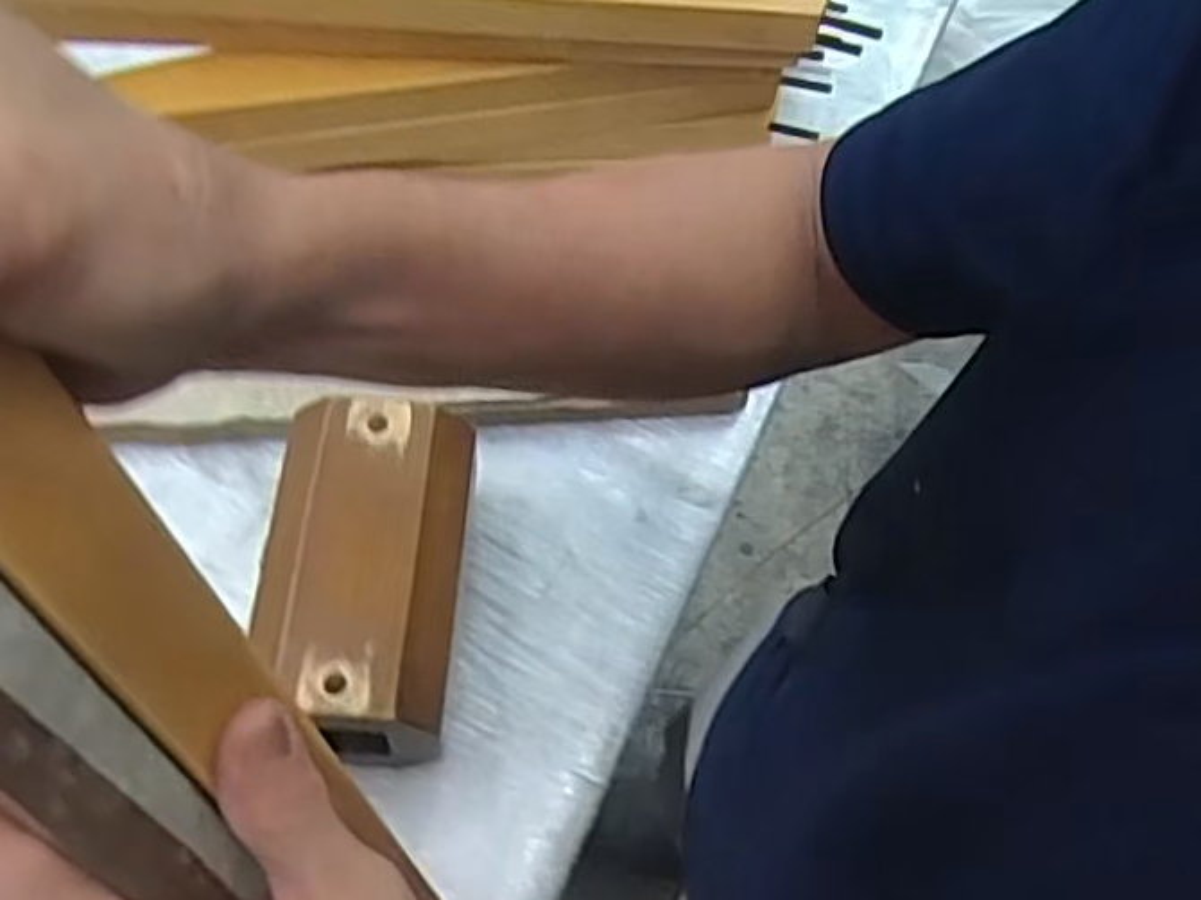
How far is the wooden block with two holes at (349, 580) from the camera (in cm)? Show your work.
Edges: (384, 395), (340, 757)
True span: about 18.8 cm
Span in the image = sqrt((384 - 340)^2 + (757 - 395)^2) = 365 px
Focal length: about 1100 px
Distance from the camera = focal length * true span / span in the image = 1100 * 18.8 / 365 = 56.7 cm
